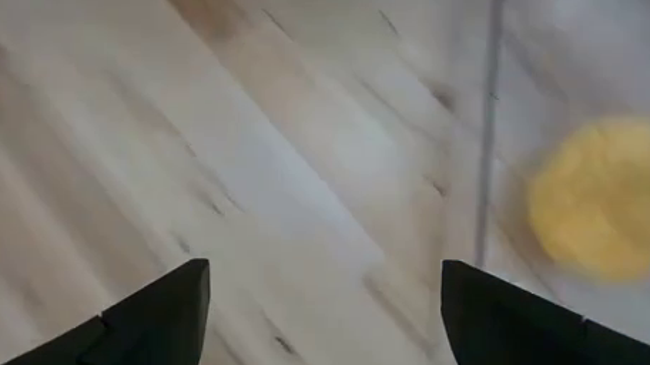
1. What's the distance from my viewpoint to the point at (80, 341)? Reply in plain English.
The z-distance from the camera to the point at (80, 341) is 62 mm.
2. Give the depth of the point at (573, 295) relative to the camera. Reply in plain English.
The depth of the point at (573, 295) is 252 mm.
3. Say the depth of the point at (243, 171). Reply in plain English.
The depth at the point at (243, 171) is 254 mm.
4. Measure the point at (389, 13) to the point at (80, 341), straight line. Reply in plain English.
The distance of the point at (389, 13) from the point at (80, 341) is about 247 mm.
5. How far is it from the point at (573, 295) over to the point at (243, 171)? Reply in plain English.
Between the point at (573, 295) and the point at (243, 171), the distance is 187 mm.
